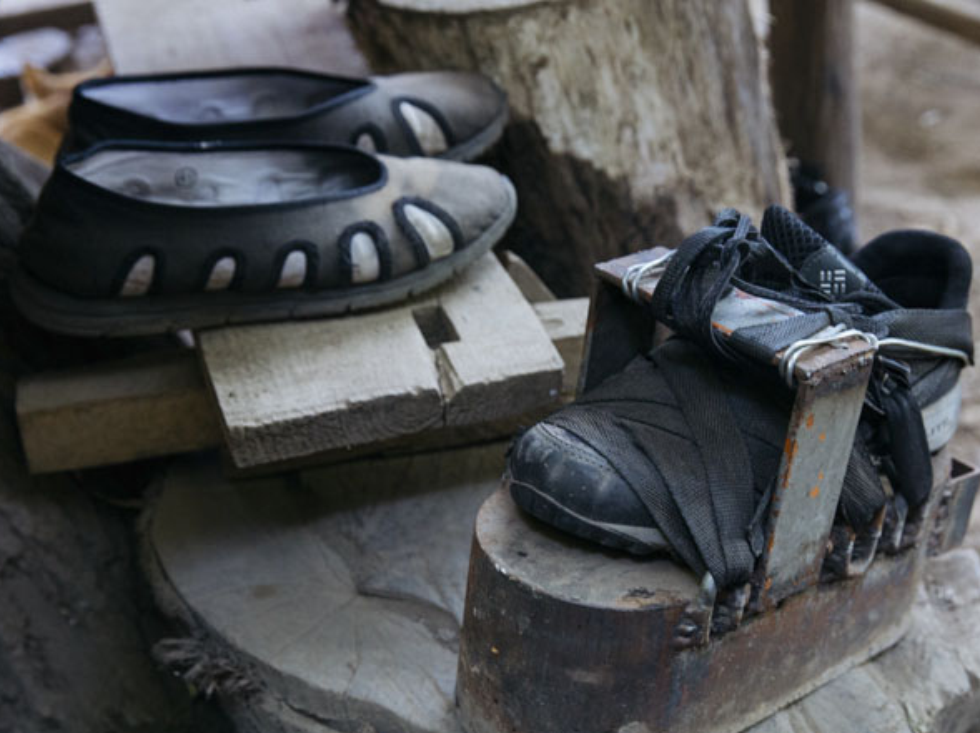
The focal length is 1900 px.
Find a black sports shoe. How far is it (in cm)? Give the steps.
Location: (736, 398)
Edges: (539, 517), (969, 265)
Size in the image = √((969 - 539)² + (517 - 265)²) = 498 px
Actual size ≈ 22.1 cm
Depth = focal length × actual size / size in the image = 1900 × 22.1 / 498 = 84.3 cm
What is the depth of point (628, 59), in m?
1.12
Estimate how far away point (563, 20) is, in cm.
110.4
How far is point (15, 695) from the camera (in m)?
1.06
